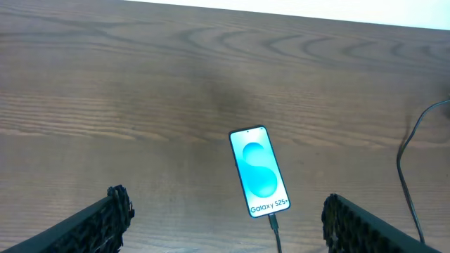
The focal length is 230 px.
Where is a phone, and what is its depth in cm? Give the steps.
Position in the image: (256, 164)
Edges: (247, 128), (271, 213)
Size in pixels = √((271 - 247)² + (213 - 128)²) = 88 px
Physical size ≈ 16.0 cm
Depth = focal length × physical size / size in pixels = 230 × 16.0 / 88 = 41.8 cm
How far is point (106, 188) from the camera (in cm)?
38.6
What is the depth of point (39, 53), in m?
0.474
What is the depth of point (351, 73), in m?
0.538
